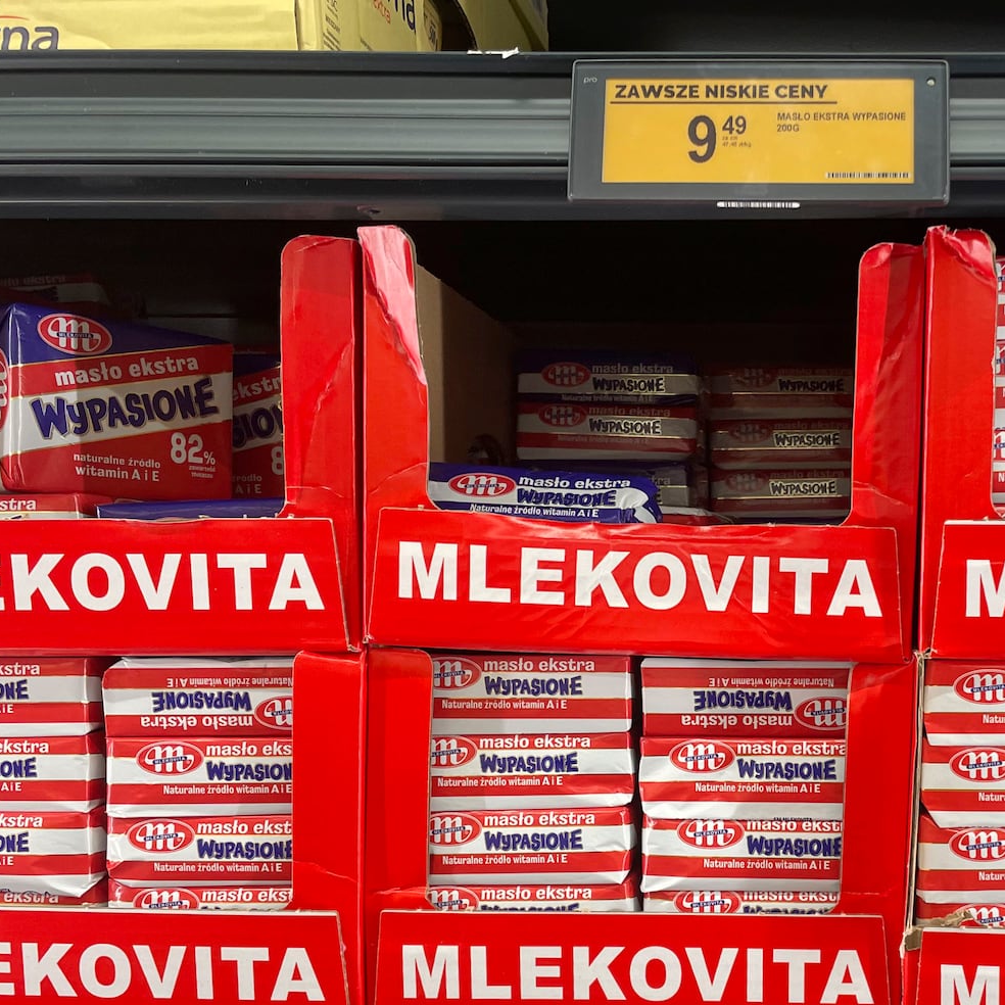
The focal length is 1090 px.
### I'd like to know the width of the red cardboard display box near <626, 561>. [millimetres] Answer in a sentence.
The red cardboard display box near <626, 561> has a width of 204 millimetres.

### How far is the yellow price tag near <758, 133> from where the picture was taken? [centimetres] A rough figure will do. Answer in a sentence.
The yellow price tag near <758, 133> has a depth from the camera of 38 centimetres.

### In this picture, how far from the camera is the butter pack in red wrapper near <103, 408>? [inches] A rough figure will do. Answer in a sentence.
The estimated depth of the butter pack in red wrapper near <103, 408> from the camera is 18 inches.

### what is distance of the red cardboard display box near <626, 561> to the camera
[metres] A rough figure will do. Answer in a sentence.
The red cardboard display box near <626, 561> sits 0.40 metres from the camera.

